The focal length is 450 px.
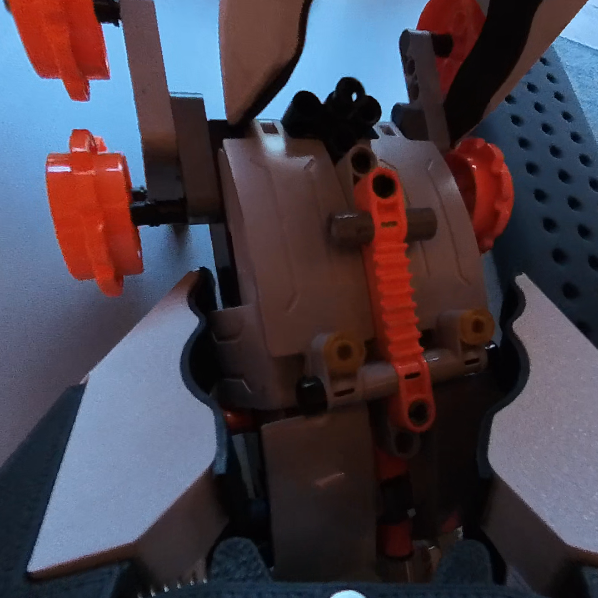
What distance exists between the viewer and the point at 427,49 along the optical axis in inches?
5.26

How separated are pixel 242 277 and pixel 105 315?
9.7cm

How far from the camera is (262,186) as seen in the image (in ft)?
0.325

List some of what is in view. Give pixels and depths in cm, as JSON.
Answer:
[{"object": "grey brick-built vehicle model", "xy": [337, 248], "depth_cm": 9.7}, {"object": "orange toothed beam", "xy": [392, 294], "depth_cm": 9.2}]

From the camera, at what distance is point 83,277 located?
4.65 inches

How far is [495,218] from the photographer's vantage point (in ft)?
0.445

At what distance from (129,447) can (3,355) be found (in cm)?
11.0

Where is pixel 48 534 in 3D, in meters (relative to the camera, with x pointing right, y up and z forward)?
(-0.034, -0.033, 0.068)

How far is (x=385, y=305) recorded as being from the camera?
92 millimetres

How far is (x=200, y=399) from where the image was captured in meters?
0.088

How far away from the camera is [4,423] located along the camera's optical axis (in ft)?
0.508

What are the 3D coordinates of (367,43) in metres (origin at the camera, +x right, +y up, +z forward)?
(0.050, 0.177, 0.311)

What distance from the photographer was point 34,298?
0.177 meters
